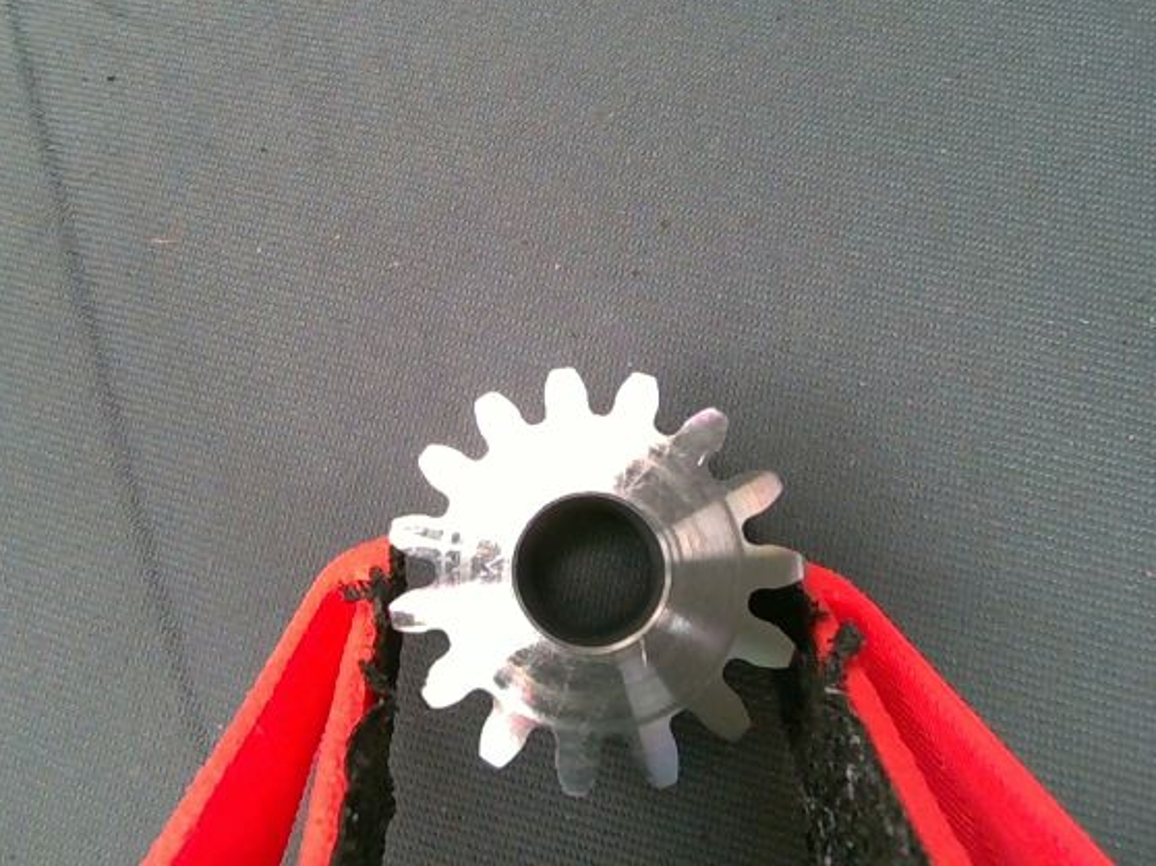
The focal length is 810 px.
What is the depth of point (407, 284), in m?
0.113
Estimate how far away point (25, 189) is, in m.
0.121
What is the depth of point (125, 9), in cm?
12.7
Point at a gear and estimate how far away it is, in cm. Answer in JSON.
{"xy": [583, 473], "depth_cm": 8.3}
